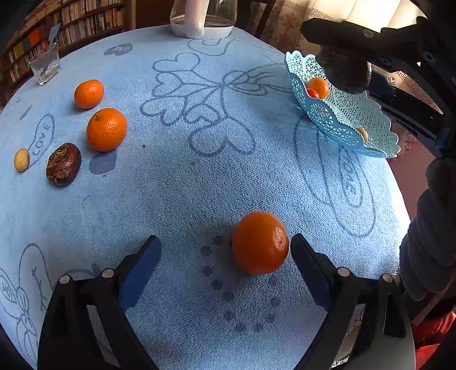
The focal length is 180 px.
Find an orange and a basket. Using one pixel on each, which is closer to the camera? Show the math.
Orange: at (260, 242), depth: about 9.6 cm
Basket: at (336, 119), depth: about 13.3 cm
Depths: 9.6 < 13.3
Answer: orange
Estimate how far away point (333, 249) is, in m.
0.128
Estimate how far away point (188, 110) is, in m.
0.165
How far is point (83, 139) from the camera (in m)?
0.129
